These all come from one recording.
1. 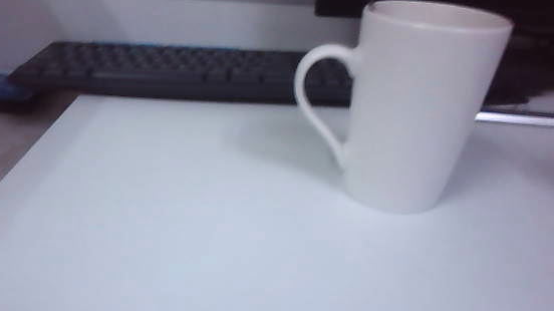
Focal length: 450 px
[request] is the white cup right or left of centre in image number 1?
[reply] Right.
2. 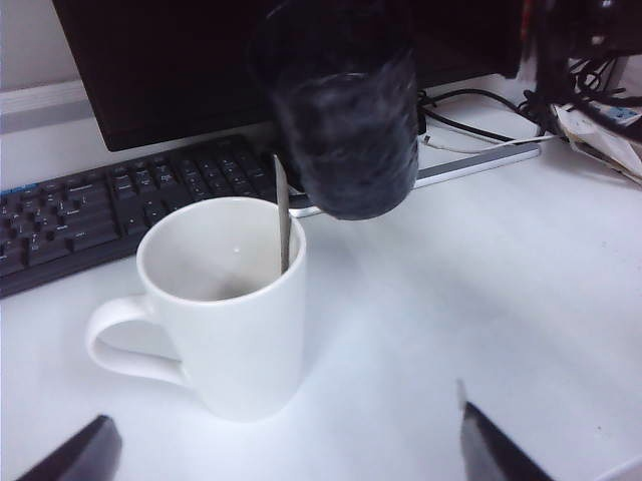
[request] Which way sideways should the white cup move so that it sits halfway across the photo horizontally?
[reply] Right.
